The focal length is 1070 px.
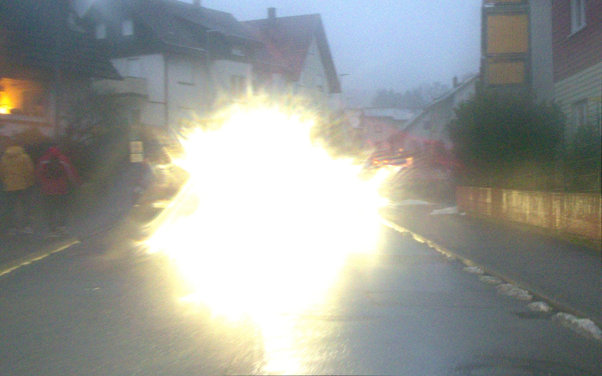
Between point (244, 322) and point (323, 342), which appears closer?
point (323, 342)

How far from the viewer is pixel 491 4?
3664 cm

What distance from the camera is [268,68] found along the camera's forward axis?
232ft

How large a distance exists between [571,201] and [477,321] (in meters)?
8.64

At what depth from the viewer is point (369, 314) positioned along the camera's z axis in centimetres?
1102

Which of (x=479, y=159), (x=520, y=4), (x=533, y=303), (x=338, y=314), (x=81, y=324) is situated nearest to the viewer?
(x=81, y=324)

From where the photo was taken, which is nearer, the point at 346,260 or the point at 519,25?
the point at 346,260

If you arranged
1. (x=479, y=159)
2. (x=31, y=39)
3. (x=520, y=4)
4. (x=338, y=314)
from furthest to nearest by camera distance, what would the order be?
(x=520, y=4), (x=31, y=39), (x=479, y=159), (x=338, y=314)

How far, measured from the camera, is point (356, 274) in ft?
48.8

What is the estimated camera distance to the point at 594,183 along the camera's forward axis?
61.7 ft

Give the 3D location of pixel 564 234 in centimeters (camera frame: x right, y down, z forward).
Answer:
(478, 91, 1935)

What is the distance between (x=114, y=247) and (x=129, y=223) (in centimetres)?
656

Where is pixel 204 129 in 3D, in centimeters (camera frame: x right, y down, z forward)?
(-566, -326, 6474)

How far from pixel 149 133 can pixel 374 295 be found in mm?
43439

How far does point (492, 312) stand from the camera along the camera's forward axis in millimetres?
11350

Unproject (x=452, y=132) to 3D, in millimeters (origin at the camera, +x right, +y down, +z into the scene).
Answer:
(4065, -1366, 28372)

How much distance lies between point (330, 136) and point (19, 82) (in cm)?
4647

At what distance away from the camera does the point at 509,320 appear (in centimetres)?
1080

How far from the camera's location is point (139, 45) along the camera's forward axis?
63244mm

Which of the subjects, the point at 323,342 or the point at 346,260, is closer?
the point at 323,342

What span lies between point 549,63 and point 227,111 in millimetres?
31727

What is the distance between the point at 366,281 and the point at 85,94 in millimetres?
22200

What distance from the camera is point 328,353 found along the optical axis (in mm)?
8645
